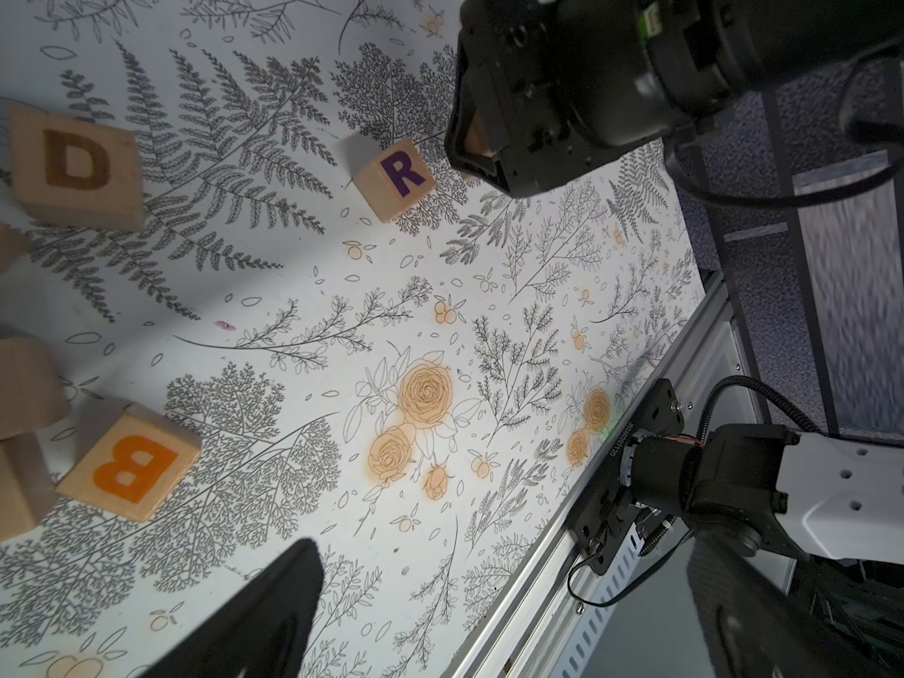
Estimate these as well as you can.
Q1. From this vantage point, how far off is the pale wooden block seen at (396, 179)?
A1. The camera sees the pale wooden block seen at (396, 179) at a depth of 209 mm.

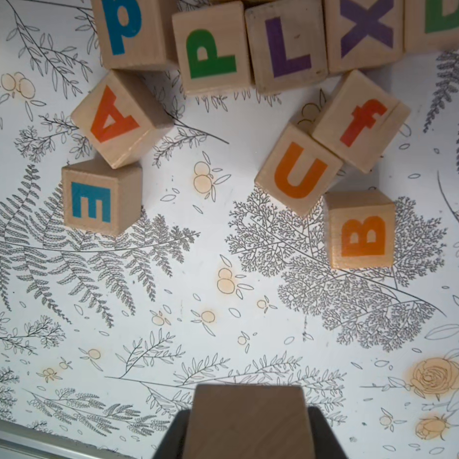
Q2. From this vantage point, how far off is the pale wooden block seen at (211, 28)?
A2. The camera sees the pale wooden block seen at (211, 28) at a depth of 134 mm.

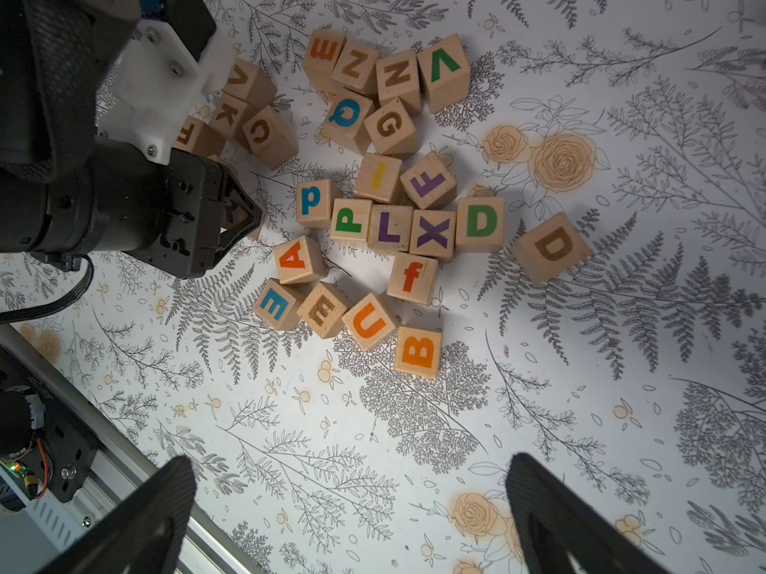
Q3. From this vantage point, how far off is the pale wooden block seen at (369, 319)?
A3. The camera sees the pale wooden block seen at (369, 319) at a depth of 227 mm.

